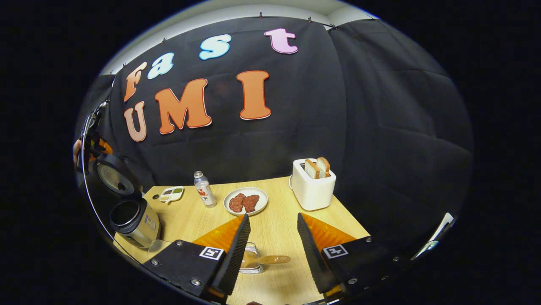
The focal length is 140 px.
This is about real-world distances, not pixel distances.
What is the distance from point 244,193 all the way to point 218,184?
0.21 m

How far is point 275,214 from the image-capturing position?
49.1 cm

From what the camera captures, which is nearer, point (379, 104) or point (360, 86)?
point (379, 104)

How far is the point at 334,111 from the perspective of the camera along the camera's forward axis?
0.70 m

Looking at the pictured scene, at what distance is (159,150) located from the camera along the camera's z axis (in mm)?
635

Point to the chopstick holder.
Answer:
(254, 270)

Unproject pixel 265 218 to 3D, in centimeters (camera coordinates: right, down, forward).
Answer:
(-2.6, 27.8, 46.9)

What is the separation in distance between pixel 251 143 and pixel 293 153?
247mm

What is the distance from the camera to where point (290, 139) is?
2.408 ft

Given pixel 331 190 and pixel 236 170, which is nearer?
pixel 331 190

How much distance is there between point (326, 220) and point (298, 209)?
5.26 inches

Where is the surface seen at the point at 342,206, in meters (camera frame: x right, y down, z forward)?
(0.291, 0.241, 0.475)

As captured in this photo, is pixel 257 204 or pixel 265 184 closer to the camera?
pixel 257 204

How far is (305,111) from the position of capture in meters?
0.69

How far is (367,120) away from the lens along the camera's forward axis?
57.4cm

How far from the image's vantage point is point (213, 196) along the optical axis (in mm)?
555

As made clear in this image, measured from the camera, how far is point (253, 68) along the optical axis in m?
0.56

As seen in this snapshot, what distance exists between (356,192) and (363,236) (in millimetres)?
478
